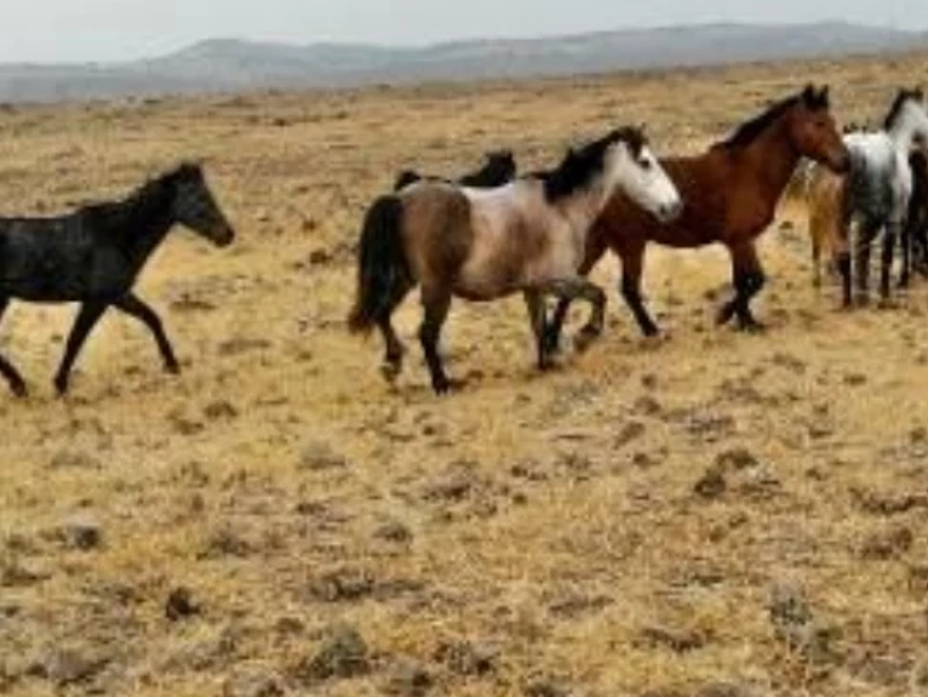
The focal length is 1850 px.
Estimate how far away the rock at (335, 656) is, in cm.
769.1
